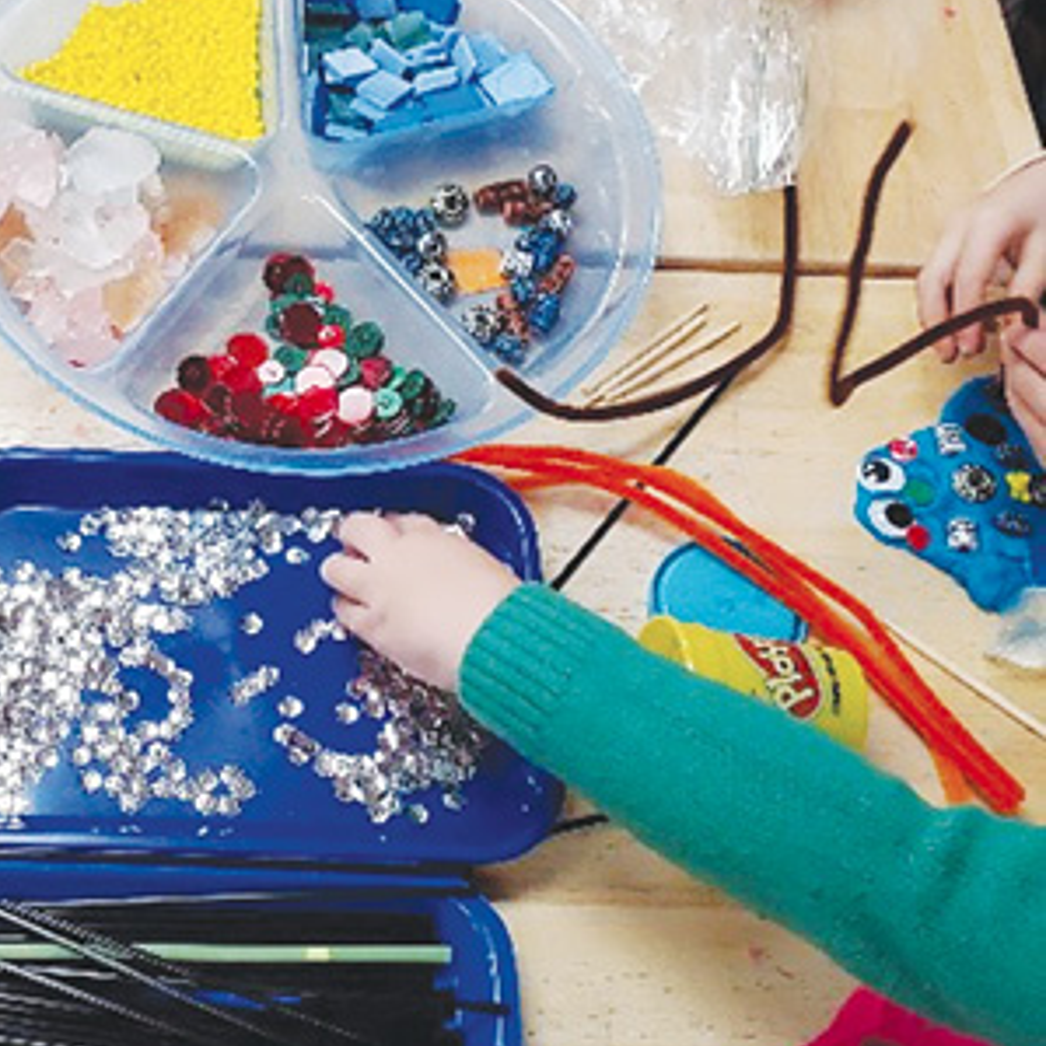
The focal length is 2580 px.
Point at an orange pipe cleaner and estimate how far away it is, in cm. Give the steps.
Location: (785, 585)
Edges: (484, 446), (1023, 788)
Size in pixels = √((1023 − 484)² + (788 − 446)²) = 638 px
Real size ≈ 25.3 cm
Depth = focal length × real size / size in pixels = 2580 × 25.3 / 638 = 102.3 cm
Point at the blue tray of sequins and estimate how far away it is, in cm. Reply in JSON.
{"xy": [197, 669], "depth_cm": 101.6}
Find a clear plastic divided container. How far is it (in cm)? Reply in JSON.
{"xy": [313, 173], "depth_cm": 113.7}
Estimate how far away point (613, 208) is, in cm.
113.2
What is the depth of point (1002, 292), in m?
1.088
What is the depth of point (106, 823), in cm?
96.3
